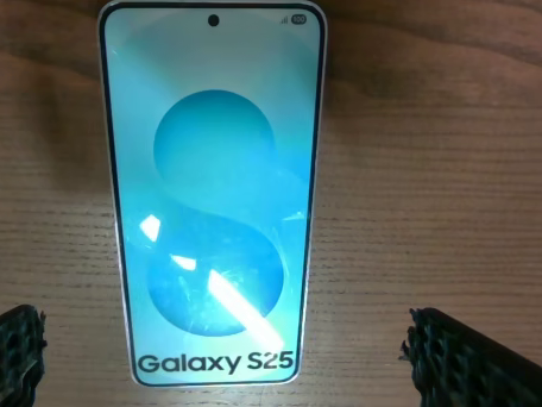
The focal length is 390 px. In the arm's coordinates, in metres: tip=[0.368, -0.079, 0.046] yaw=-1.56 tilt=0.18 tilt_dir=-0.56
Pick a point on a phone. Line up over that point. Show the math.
Phone: pixel (214, 62)
Going straight down, the gripper lands at: (208, 249)
Error right in the picture ≈ 0.002 m
Error up in the picture ≈ 0.063 m
Picture right, in the arm's axes = (cos(yaw), sin(yaw)) = (cos(-1.56), sin(-1.56)) = (0.011, -1.000)
Picture up, in the arm's axes = (-sin(yaw), cos(yaw)) = (1.000, 0.011)
Move = error right × picture right + error up × picture up = 0.002 × (0.011, -1.000) + 0.063 × (1.000, 0.011) = (0.063, -0.001) m
New position = tip + move = (0.368, -0.079) + (0.063, -0.001) = (0.431, -0.080) m
Length of the move = √(0.063² + (-0.001)²) = 0.063 m
Already lined up (within 0.02 m)? 0.063 ≥ 0.02, so no
